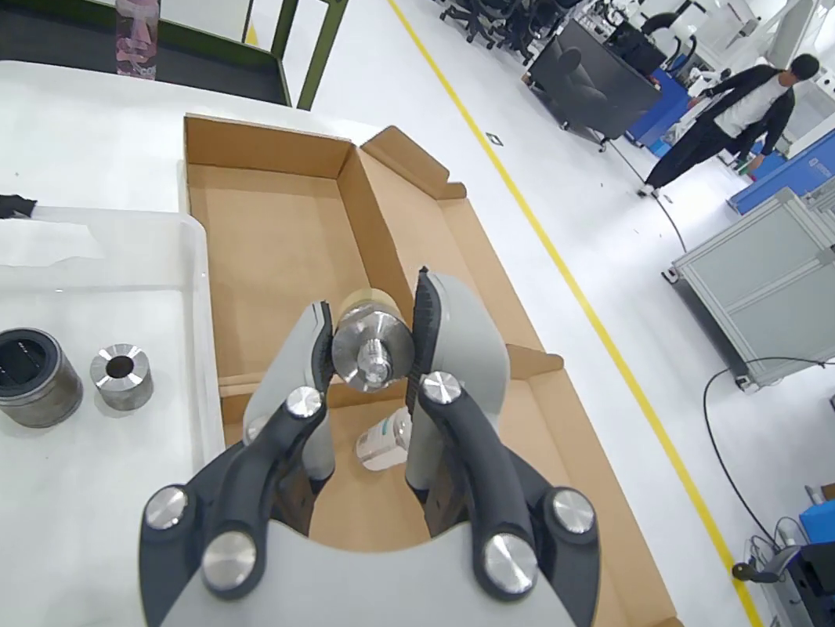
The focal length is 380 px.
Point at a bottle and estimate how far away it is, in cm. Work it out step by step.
Position in the image: (136, 1)
Opposite edges: (117, 19), (158, 19)
Apparent span = 158 - 117 = 41 px
Real span: about 7.4 cm
Depth = focal length * real span / apparent span = 380 * 7.4 / 41 = 68.6 cm
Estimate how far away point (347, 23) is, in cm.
241.7
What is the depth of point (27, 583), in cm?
23.0
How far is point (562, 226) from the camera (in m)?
2.22
